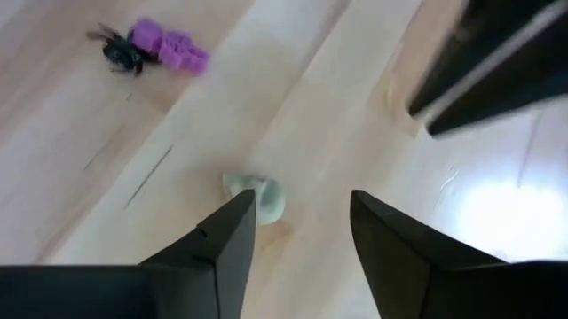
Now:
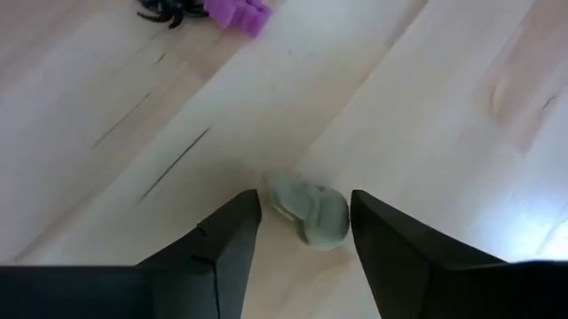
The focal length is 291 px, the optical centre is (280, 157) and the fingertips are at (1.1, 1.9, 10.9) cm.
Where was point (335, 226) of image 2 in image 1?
[274, 205]
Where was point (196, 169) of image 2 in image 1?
[168, 176]
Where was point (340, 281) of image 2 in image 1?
[285, 248]
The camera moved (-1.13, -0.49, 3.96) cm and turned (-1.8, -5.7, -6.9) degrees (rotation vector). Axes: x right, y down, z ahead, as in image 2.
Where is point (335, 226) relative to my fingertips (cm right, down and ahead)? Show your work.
In image 1: (274, 205)
Lens distortion: small
Corrected for the turn = (274, 205) rotated by (1.8, 5.7, 6.9) degrees = (298, 196)
Parallax in x = 298 - 335 = -37 px
Pixels from centre = 298 - 280 = 18 px
Depth = (focal length * move right - pixels from centre * move ahead) / parallax = (291 * (-1.13) - 18 * 3.96) / (-37) = (-328.83 - 71.28) / (-37) = -400.11 / (-37) = 10.8 cm
Right of the camera = (x - centre x) * depth / focal length = (335 - 280) * 10.8 / 291 = 2.0 cm
Down from the camera = (y - centre y) * depth / focal length = (226 - 157) * 10.8 / 291 = 2.6 cm
Offset = (right, down, depth) - fingertips = (2.0, 2.6, 10.8) - (1.1, 1.9, 10.9) = (0.9, 0.7, -0.1) cm
Between the fingers? yes
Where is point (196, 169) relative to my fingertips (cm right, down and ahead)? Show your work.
In image 1: (168, 176)
Lens distortion: small
Corrected for the turn = (168, 176) rotated by (1.8, 5.7, 6.9) degrees = (199, 155)
Parallax in y = 155 - 169 = -14 px
Pixels from centre = 155 - 157 = -2 px
Depth = (focal length * move down - pixels from centre * move ahead) / parallax = (291 * (-0.49) - (-2) * 3.96) / (-14) = (-142.59 - (-7.92)) / (-14) = -134.67 / (-14) = 9.6 cm
Right of the camera = (x - centre x) * depth / focal length = (196 - 280) * 9.6 / 291 = -2.8 cm
Down from the camera = (y - centre y) * depth / focal length = (169 - 157) * 9.6 / 291 = 0.4 cm
Offset = (right, down, depth) - fingertips = (-2.8, 0.4, 9.6) - (1.1, 1.9, 10.9) = (-3.9, -1.5, -1.3) cm
Between the fingers? maybe
